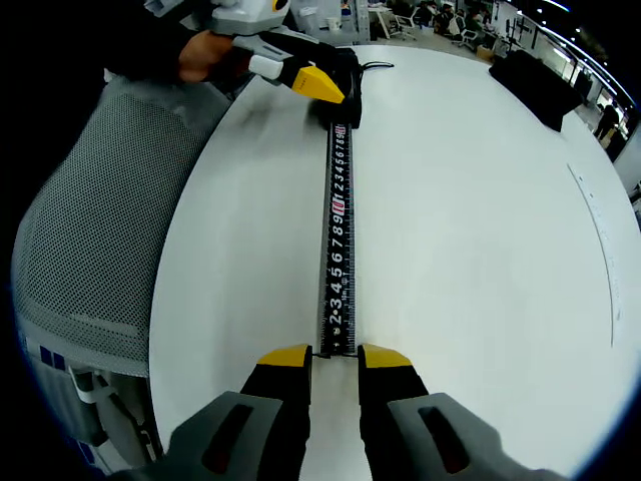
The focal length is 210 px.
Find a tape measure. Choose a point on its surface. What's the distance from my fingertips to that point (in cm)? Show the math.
Where the fingertips would meet: pixel (334, 343), depth: about 12.5 cm
Tape measure: pixel (339, 290), depth: about 13.5 cm
Forward = object depth - fingertip depth = 13.5 - 12.5 = 1.0 cm
Right of the fingertips: about 0.3 cm
Down from the fingertips: about -3.3 cm
Distance = sqrt(forward^2 + right^2 + down^2) = sqrt(1.0^2 + 0.3^2 + (-3.3)^2) = 3.5 cm
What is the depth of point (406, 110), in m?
0.214
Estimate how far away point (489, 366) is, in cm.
10.5
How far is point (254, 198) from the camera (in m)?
0.188
